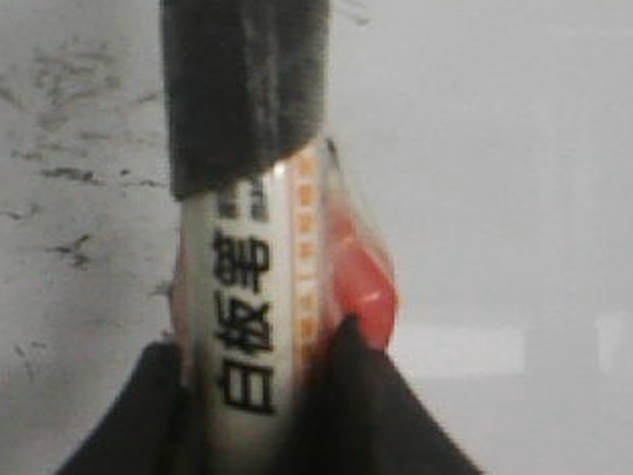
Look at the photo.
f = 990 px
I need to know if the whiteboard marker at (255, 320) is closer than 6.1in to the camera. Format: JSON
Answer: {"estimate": true}
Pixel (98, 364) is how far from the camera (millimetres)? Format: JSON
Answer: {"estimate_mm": 197}
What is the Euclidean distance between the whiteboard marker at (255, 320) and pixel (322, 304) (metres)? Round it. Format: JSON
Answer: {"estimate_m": 0.01}
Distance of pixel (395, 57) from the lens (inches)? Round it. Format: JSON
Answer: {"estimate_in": 7}
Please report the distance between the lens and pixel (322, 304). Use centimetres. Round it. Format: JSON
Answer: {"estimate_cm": 11}
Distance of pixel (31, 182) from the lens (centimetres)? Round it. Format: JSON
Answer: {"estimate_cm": 18}
